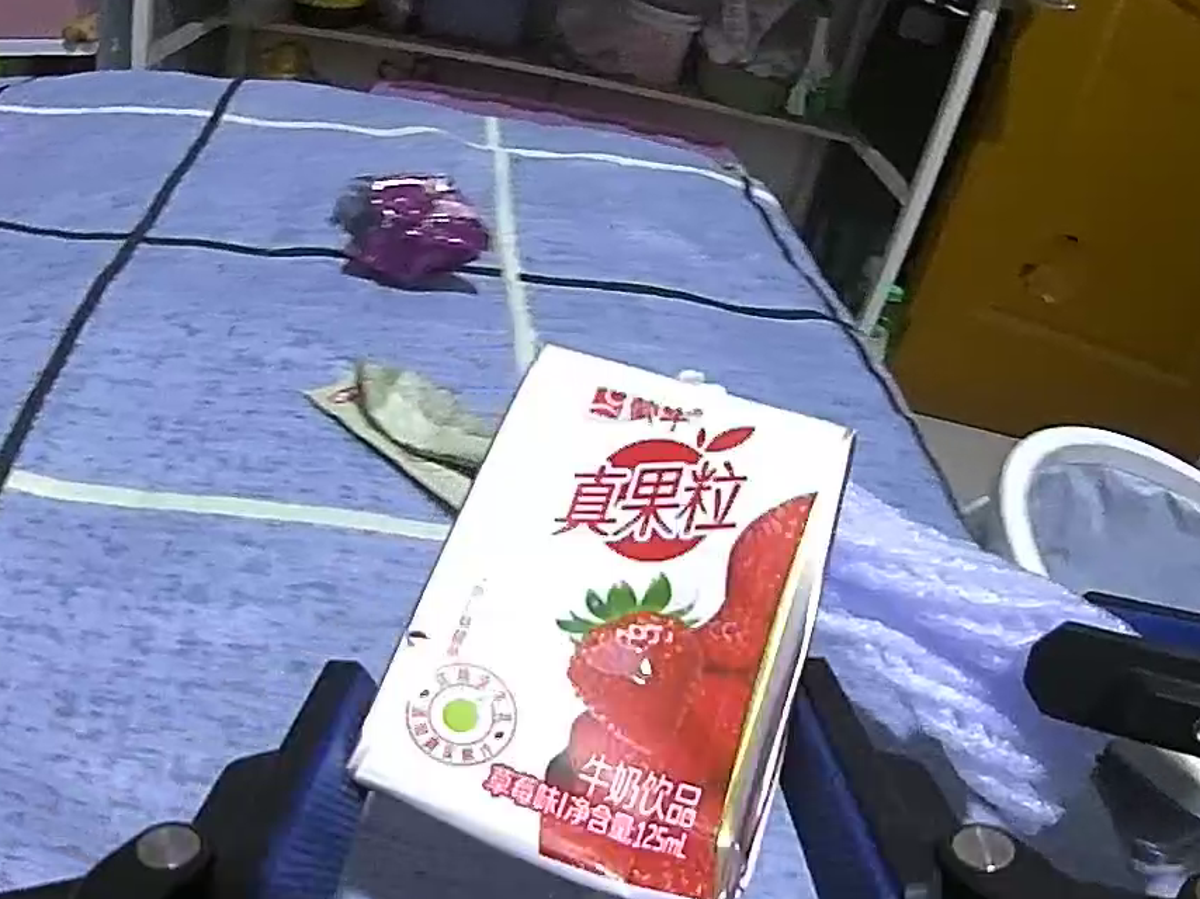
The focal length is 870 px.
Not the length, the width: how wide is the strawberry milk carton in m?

I'd put it at 0.050 m.

